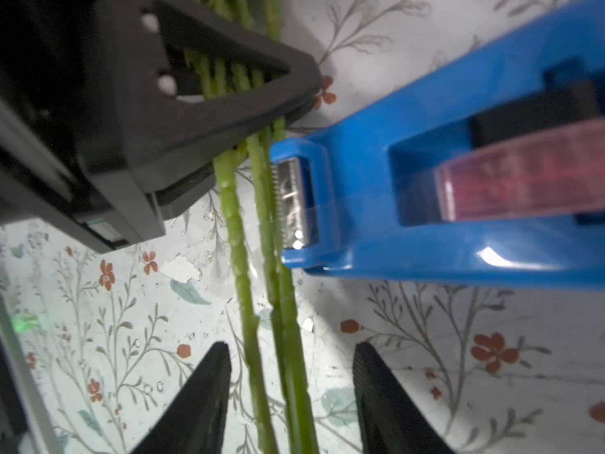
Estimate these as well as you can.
Does the blue plastic tape dispenser @ (509, 174) lie closer to the camera than the flowered table cover @ (528, 371), or farther from it?
closer
Name the horizontal direction in the image that the blue plastic tape dispenser @ (509, 174) should be moved to align with the gripper.
left
On the screen, to get to the flowered table cover @ (528, 371), which vertical direction does the blue plastic tape dispenser @ (509, 174) need to take?
down
OK, so which way does the flowered table cover @ (528, 371) need to be slid to line up with the gripper, left or right in this view?
left
